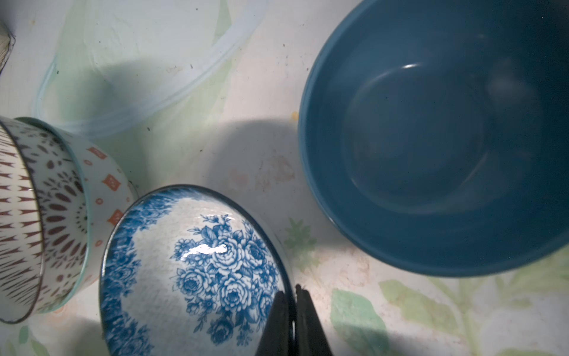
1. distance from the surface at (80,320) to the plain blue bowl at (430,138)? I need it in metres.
roughly 0.349 meters
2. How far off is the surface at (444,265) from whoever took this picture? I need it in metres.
roughly 0.085 meters
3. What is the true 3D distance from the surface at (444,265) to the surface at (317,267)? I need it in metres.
roughly 0.075 meters
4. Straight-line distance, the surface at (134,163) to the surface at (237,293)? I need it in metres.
roughly 0.145 meters
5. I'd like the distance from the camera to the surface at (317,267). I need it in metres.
roughly 0.140 meters
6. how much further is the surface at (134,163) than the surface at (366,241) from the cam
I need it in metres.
roughly 0.088 meters
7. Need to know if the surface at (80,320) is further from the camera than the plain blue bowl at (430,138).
yes
